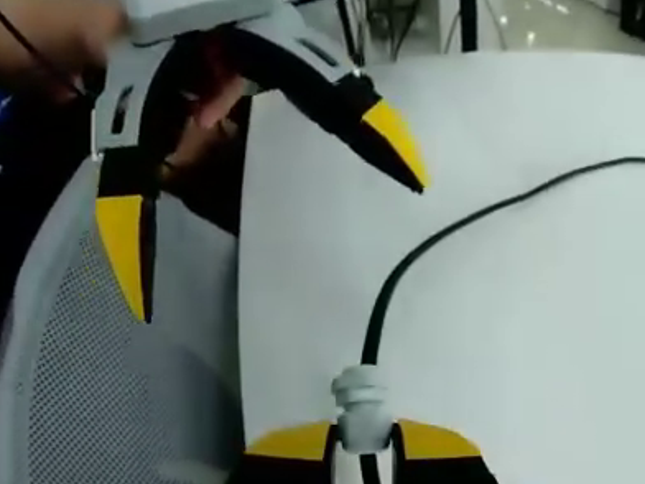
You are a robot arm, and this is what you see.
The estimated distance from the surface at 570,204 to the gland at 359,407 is 29.1 centimeters.
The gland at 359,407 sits 11.3 centimeters from the camera.
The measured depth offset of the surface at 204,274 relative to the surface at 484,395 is 9.8 centimeters.
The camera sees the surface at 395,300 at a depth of 26.4 centimeters.
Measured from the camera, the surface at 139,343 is 23.6 centimeters away.
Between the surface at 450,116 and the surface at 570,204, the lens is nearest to the surface at 570,204.
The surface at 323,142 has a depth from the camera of 39.2 centimeters.
